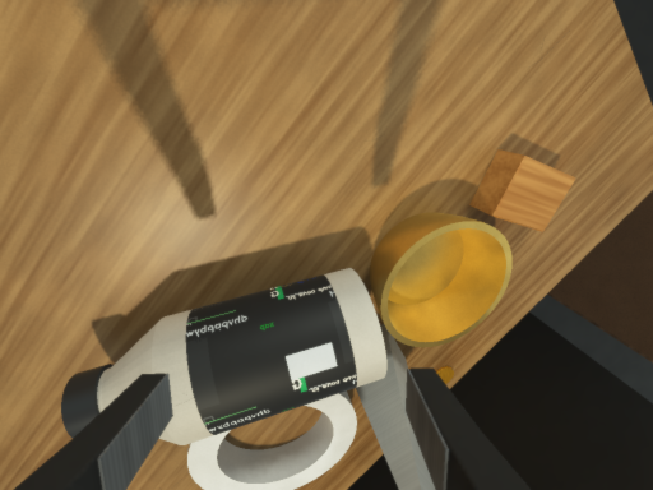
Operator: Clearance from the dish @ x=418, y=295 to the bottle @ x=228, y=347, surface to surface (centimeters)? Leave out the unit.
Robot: 1.0
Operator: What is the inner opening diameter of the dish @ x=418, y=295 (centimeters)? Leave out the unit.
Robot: 7.4
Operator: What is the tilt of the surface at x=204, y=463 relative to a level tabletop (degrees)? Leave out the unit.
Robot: 0
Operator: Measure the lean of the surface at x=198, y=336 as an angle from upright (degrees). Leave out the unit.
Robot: 19
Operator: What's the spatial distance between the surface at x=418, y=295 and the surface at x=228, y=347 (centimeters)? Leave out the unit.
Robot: 13.1
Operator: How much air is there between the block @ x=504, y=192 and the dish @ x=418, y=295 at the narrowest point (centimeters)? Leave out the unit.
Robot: 0.7
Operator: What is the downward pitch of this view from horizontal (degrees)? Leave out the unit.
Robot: 60
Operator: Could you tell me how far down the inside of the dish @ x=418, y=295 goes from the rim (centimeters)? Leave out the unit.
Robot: 3.0
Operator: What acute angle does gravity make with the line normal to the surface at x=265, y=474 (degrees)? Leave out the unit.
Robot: 90
